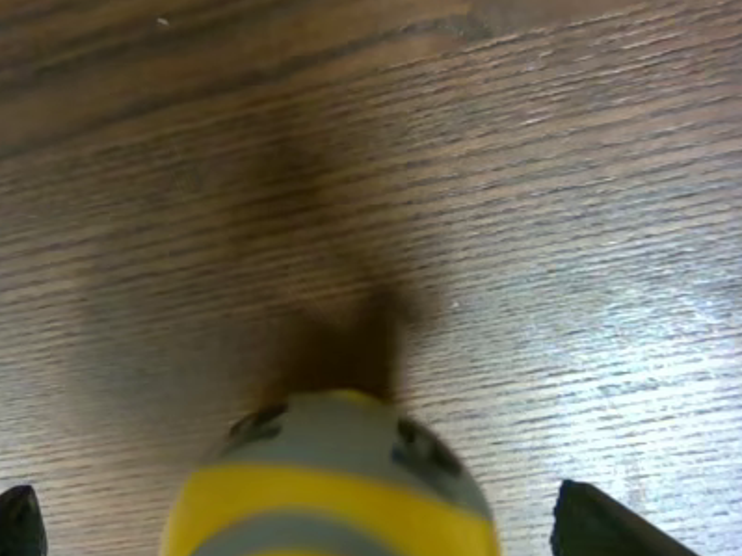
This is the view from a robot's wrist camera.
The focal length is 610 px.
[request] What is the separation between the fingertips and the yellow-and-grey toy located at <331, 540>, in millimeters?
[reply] 11
